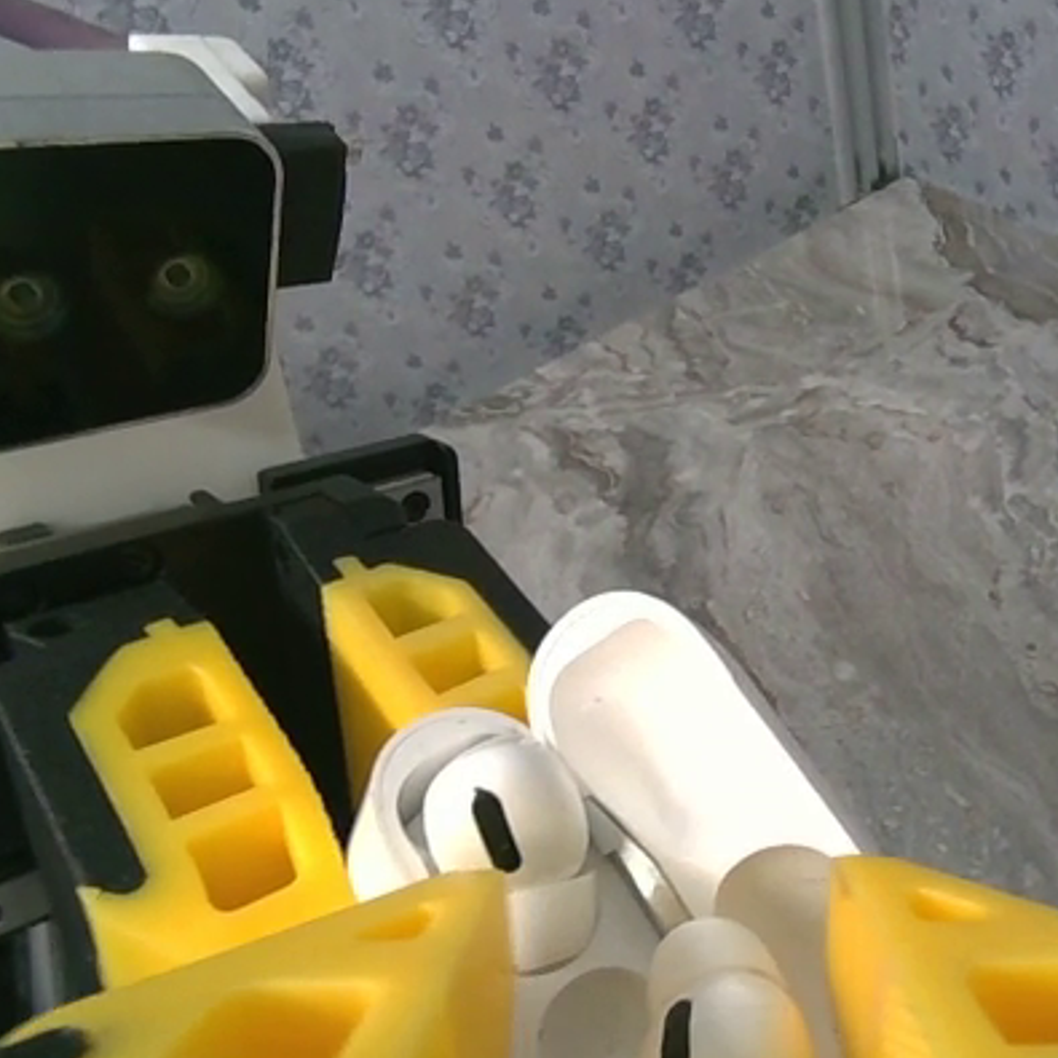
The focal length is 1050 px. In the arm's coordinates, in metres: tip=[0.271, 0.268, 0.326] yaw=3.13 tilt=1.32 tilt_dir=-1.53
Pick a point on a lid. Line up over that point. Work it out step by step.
Lid: pixel (668, 743)
Spot straight below the gripper: (668, 911)
Offset right in the picture: about 0.000 m
Offset up in the picture: about 0.017 m
Picture right, in the arm's axes = (cos(yaw), sin(yaw)) = (cos(3.13), sin(3.13)) = (-1.000, 0.012)
Picture up, in the arm's axes = (-sin(yaw), cos(yaw)) = (-0.012, -1.000)
Move = offset right * picture right + offset up * picture up = 0.000 * (-1.000, 0.012) + 0.017 * (-0.012, -1.000) = (0.000, -0.017) m
New position = tip + move = (0.271, 0.268) + (0.000, -0.017) = (0.271, 0.251) m
Length of the move = sqrt(0.000^2 + (-0.017)^2) = 0.017 m
Lined up before the move (within 0.02 m)? 0.017 < 0.02, so yes
